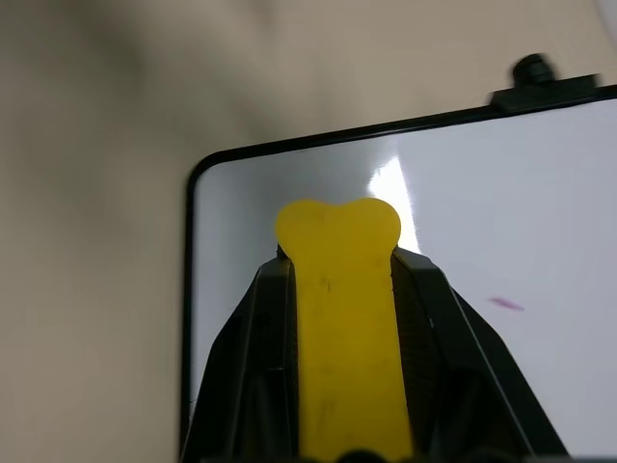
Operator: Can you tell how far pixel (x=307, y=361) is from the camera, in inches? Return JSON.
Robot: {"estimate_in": 3.0}
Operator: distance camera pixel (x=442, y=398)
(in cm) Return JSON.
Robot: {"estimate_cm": 6.3}
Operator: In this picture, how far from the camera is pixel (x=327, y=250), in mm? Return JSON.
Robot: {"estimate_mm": 93}
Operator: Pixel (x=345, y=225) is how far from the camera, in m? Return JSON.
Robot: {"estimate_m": 0.095}
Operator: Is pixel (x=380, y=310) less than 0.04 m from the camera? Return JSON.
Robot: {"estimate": false}
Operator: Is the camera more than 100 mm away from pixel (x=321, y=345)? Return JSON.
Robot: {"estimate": false}
